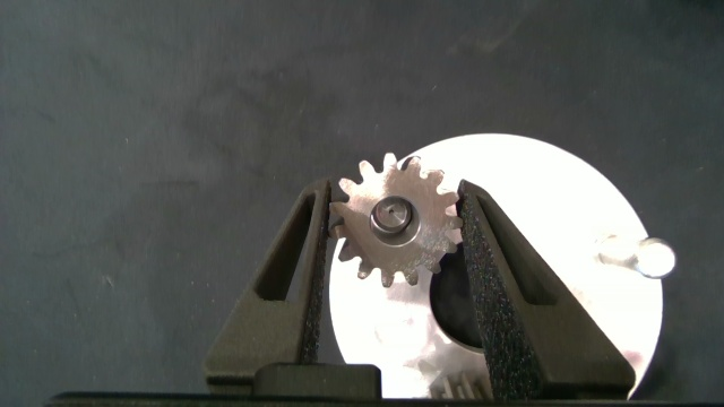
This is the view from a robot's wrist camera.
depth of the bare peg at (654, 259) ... 12.7 cm
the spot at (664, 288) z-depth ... 15.6 cm
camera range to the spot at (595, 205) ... 15.4 cm
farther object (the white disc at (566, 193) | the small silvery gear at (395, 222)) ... the white disc
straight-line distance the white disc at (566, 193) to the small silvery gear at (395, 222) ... 8.8 cm
